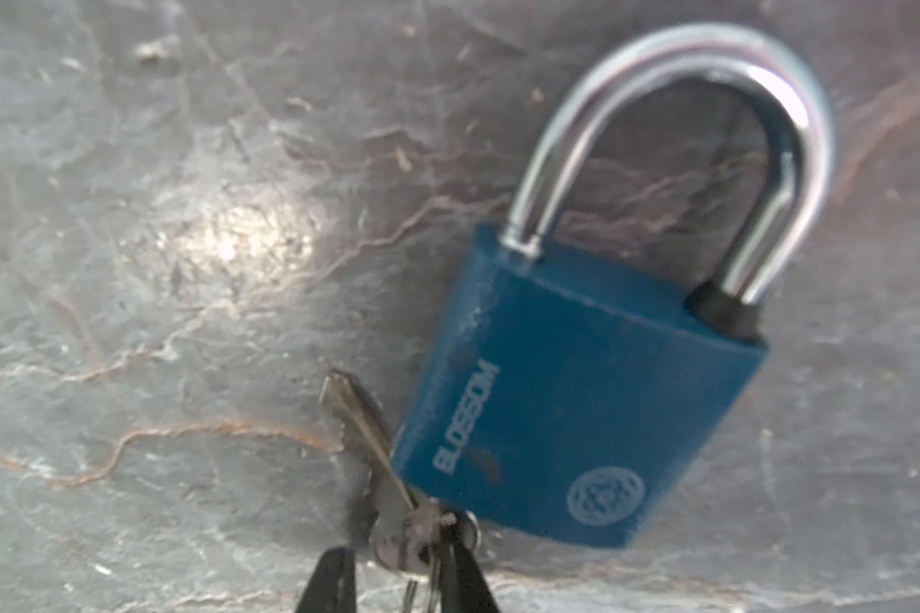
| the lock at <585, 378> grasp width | 3 cm. |
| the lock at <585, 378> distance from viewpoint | 7 cm. |
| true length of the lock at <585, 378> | 6 cm. |
